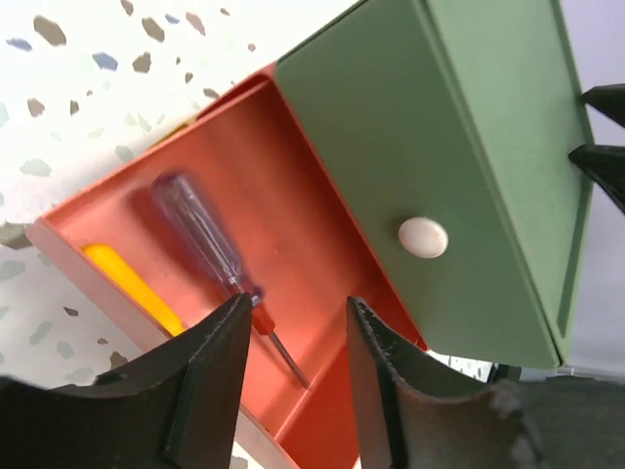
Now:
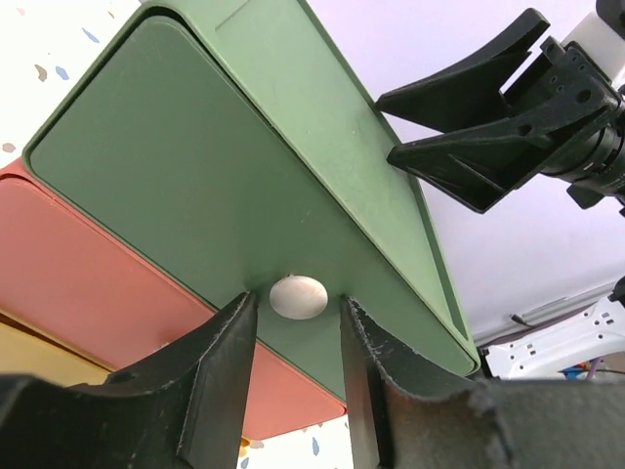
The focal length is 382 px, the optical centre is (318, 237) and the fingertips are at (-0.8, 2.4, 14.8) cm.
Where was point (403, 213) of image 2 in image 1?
[556, 206]
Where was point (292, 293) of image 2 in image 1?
[419, 231]
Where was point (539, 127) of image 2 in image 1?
out of view
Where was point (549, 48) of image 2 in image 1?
out of view
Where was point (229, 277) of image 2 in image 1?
[375, 200]
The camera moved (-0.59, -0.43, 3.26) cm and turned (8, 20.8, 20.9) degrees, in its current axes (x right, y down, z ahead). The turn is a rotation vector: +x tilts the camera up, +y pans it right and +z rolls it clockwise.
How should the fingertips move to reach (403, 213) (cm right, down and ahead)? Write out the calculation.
Match in image 1: (556, 206)
Lens distortion: small, but the parallax is too slight for a reliable depth
Depth by eye ≈ 21.5 cm
Right of the camera = (x − centre x) × depth / focal length = (403 − 318) × 21.5 / 382 = 4.8 cm
Down from the camera = (y − centre y) × depth / focal length = (213 − 237) × 21.5 / 382 = -1.4 cm
Offset = (right, down, depth) − fingertips = (4.8, -1.4, 21.5) − (-0.8, 2.4, 14.8) = (5.6, -3.8, 6.7) cm
Would the fingertips close on that exact spot? no
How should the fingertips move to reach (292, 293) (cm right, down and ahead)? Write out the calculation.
Match in image 1: (419, 231)
Lens distortion: small
Without the rotation = (419, 231) rotated by (-8, -20.8, -20.9) degrees = (282, 273)
Shift in y = 273 − 293 = -20 px
Pixels from centre = 273 − 237 = 36 px
Depth = (focal length × move down − pixels from centre × move ahead) / shift = (382 × (-0.43) − 36 × 3.26) / (-20) = (-164.26 − 117.36) / (-20) = -281.62 / (-20) = 14.1 cm
Right of the camera = (x − centre x) × depth / focal length = (292 − 318) × 14.1 / 382 = -1.0 cm
Down from the camera = (y − centre y) × depth / focal length = (293 − 237) × 14.1 / 382 = 2.1 cm
Offset = (right, down, depth) − fingertips = (-1.0, 2.1, 14.1) − (-0.8, 2.4, 14.8) = (-0.2, -0.3, -0.7) cm
Would the fingertips close on that exact spot? yes
